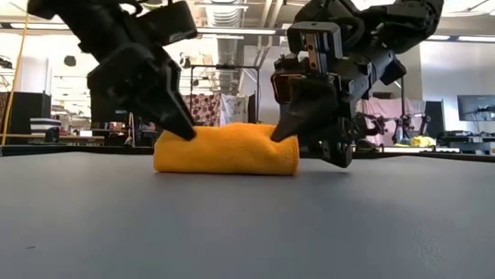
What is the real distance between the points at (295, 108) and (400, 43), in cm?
18.2
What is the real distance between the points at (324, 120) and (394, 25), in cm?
14.4
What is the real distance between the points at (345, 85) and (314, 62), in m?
0.042
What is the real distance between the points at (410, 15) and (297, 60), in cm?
13.8
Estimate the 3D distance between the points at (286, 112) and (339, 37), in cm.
8.9
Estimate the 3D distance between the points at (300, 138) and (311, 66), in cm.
7.6
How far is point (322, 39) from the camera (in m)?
0.303
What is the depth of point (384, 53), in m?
0.368
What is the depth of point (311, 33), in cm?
28.8
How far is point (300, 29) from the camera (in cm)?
29.4
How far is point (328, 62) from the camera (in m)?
0.373
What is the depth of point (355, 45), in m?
0.373
